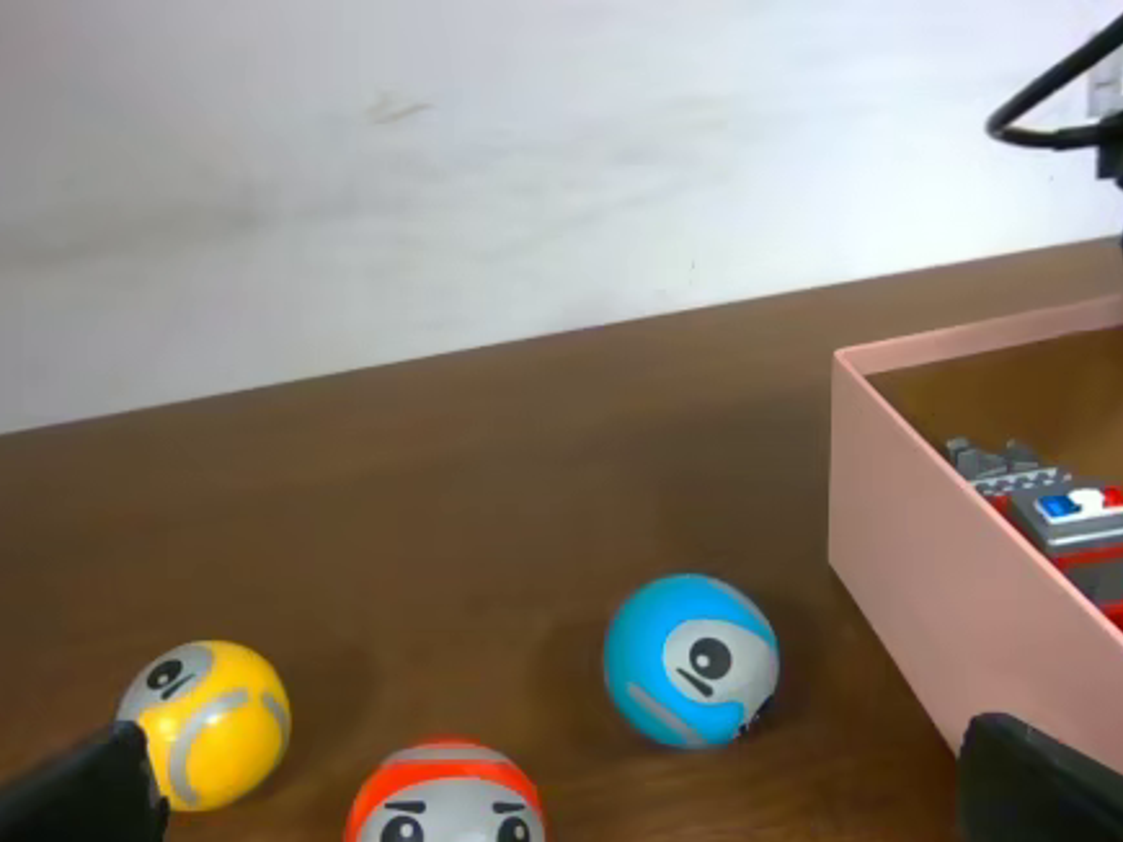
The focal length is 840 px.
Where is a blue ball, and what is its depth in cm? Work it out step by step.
Position in the image: (693, 654)
Edges: (617, 613), (761, 709)
Size in pixels = sqrt((761 - 617)^2 + (709 - 613)^2) = 173 px
Physical size: about 5.6 cm
Distance = focal length * physical size / size in pixels = 840 * 5.6 / 173 = 27.2 cm
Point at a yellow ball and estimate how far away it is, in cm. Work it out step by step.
Position in the image: (205, 698)
Edges: (168, 651), (252, 787)
Size in pixels = sqrt((252 - 168)^2 + (787 - 651)^2) = 160 px
Physical size: about 5.5 cm
Distance = focal length * physical size / size in pixels = 840 * 5.5 / 160 = 28.9 cm
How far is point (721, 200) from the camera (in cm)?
57.7
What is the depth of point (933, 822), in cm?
26.0
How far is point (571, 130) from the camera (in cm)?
54.7
